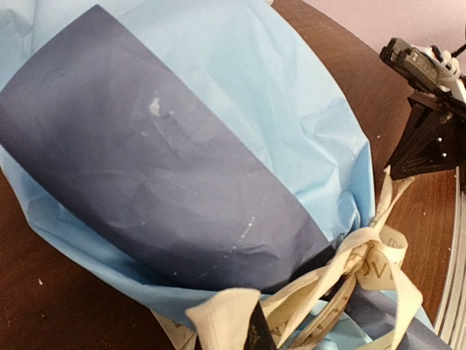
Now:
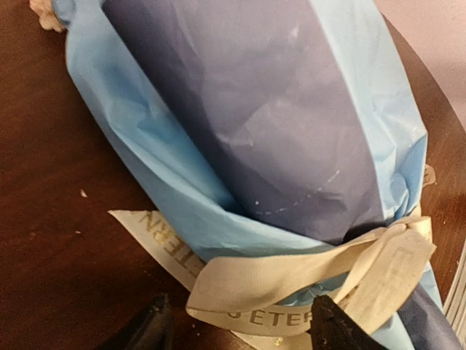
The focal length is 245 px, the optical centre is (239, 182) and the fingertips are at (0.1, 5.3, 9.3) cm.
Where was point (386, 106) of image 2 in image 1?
[317, 124]
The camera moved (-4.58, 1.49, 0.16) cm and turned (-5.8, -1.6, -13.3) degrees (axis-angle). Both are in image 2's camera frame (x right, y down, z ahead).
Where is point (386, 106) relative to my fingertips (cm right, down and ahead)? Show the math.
In image 1: (317, 124)
Lens distortion: too large to triangulate
Estimated depth ≈ 15.5 cm
Right of the camera ≈ 11.0 cm
Down from the camera ≈ -5.7 cm
Offset = (right, down, depth) - fingertips = (11.0, -5.7, 15.5) - (0.1, 5.3, 9.3) = (10.9, -11.0, 6.2) cm
Is that point where the fingertips would close? no
